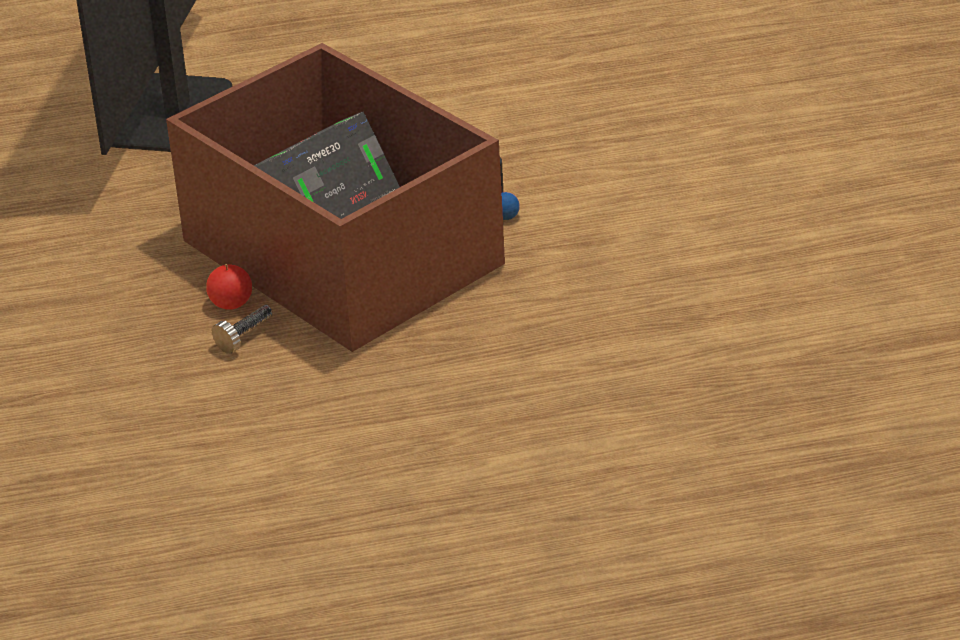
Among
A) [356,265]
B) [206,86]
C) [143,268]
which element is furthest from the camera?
[206,86]

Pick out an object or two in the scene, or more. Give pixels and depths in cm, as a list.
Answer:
- bolt (232, 333): 359.9 cm
- monitor (130, 66): 393.8 cm

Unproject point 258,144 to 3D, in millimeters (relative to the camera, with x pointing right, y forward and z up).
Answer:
(-339, 3865, 269)

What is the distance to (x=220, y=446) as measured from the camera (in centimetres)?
346.1

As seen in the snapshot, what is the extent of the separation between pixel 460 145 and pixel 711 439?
60.7 centimetres

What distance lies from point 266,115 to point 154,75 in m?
0.454

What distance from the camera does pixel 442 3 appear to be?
4403 millimetres

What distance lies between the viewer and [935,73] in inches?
163.18

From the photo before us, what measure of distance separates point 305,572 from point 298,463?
219mm

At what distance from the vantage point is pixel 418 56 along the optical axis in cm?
426.4

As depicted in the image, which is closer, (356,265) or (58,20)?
(356,265)

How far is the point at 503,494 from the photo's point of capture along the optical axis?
3.354m

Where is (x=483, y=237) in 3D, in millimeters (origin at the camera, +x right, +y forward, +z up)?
(5, 3711, 121)

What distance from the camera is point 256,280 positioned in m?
3.739

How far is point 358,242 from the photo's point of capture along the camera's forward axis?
3526 millimetres

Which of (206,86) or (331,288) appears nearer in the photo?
(331,288)

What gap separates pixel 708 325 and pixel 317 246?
1.881ft

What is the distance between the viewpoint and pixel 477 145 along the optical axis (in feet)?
12.029
